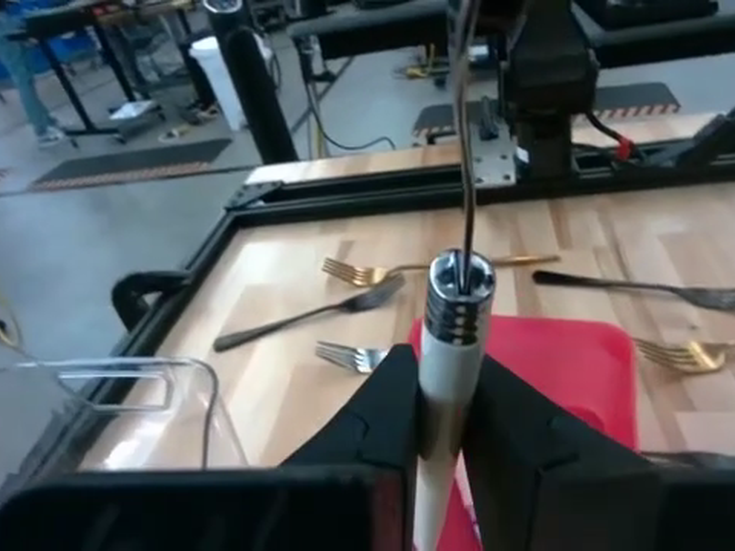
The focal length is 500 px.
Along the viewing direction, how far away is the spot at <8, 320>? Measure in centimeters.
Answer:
About 223.5 cm.
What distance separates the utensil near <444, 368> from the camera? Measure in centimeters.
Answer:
About 7.9 cm.
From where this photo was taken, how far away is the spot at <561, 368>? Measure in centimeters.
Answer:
About 30.3 cm.
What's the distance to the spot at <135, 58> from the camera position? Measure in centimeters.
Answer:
About 433.4 cm.
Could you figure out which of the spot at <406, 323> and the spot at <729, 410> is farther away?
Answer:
The spot at <406, 323>.
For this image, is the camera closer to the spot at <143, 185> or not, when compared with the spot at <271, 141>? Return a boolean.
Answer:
False
